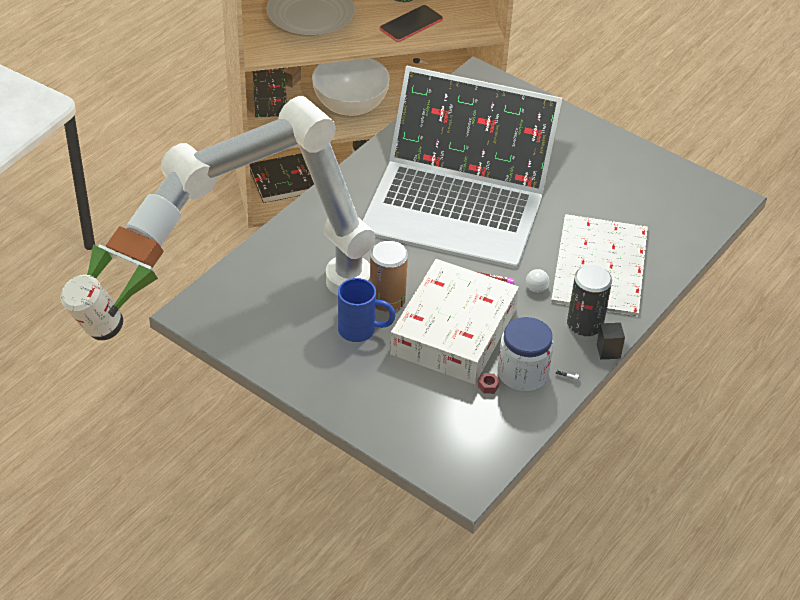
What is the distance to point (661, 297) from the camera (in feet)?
8.963

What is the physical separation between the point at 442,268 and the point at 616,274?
332mm

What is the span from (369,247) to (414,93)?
414 mm

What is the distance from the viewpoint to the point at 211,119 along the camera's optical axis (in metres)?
4.166

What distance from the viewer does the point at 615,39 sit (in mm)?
4489

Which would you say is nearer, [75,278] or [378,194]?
[75,278]

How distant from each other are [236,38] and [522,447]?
143.9 cm

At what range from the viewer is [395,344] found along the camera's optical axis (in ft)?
8.489

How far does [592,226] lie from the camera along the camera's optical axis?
2842 mm

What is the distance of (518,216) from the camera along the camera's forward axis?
9.352 feet

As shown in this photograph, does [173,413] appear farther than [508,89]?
Yes

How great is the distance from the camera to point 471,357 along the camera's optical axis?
99.83 inches

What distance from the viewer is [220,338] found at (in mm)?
2625

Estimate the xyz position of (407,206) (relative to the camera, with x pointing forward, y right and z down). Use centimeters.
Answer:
(285.9, 1.4, -17.9)

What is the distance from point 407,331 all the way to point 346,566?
2.593 ft

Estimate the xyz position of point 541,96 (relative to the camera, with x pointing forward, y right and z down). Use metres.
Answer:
(2.854, 0.271, -0.390)

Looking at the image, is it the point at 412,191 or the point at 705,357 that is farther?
the point at 705,357
